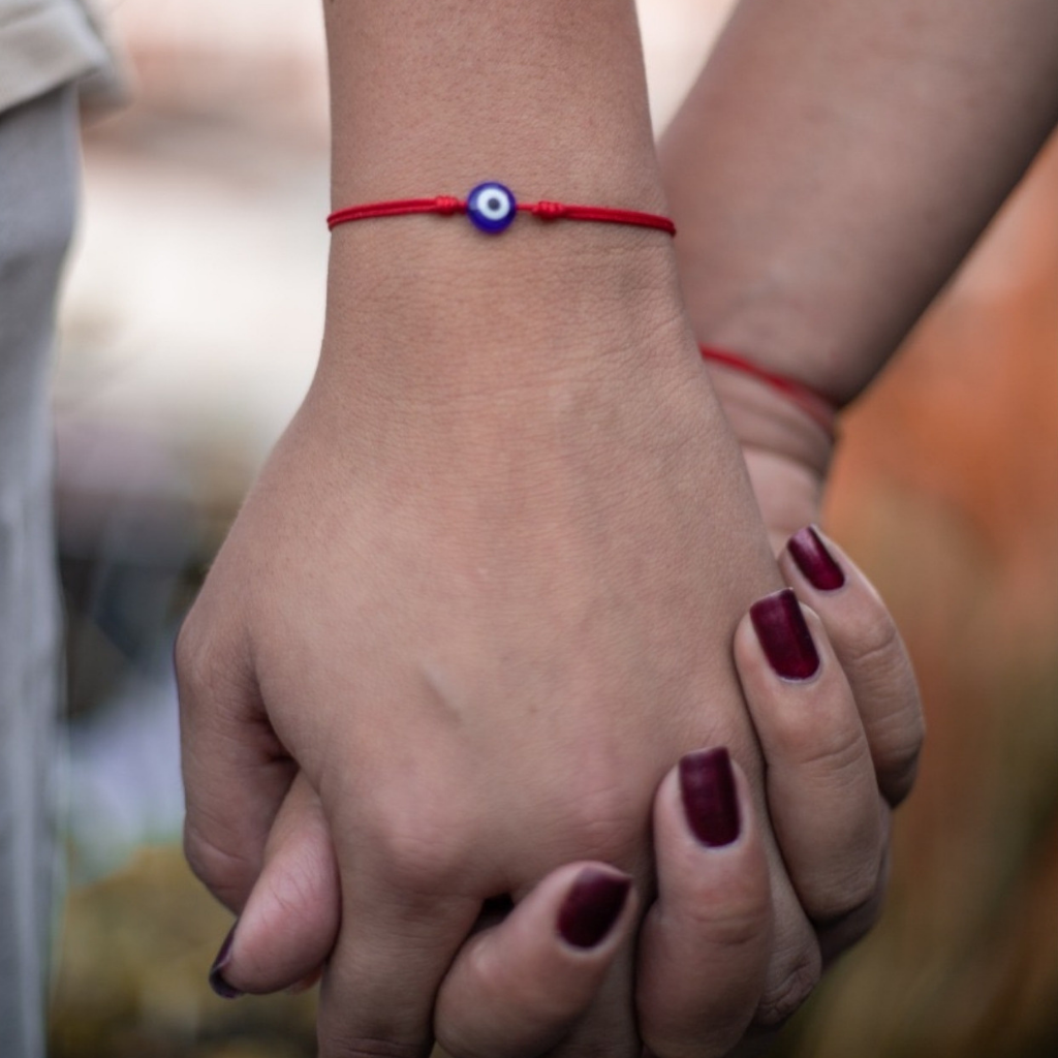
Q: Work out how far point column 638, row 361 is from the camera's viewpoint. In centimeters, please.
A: Close to 32.3cm.
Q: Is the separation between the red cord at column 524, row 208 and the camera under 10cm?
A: No
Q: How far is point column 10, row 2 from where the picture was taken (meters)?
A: That's 0.319m.
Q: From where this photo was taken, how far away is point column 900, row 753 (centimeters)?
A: Maybe 35.5cm.
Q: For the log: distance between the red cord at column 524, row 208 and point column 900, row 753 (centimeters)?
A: Best guess: 12.5cm.
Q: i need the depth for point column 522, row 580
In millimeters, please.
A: 308mm, roughly.
